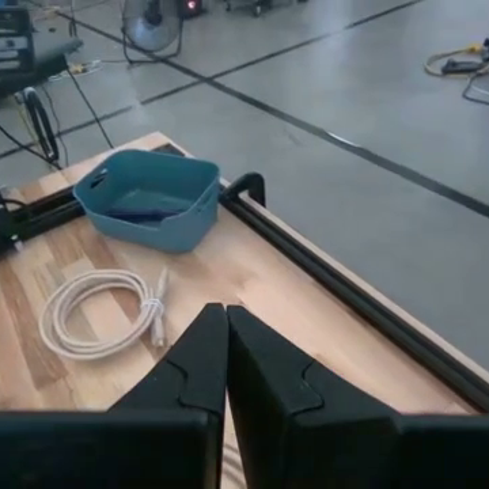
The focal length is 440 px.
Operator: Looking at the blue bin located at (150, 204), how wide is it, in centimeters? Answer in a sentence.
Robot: The width across the blue bin located at (150, 204) works out to 22.1 cm.
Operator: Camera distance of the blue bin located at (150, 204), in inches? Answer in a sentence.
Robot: Relative to the camera, the blue bin located at (150, 204) sits at a depth of 28.7 in.
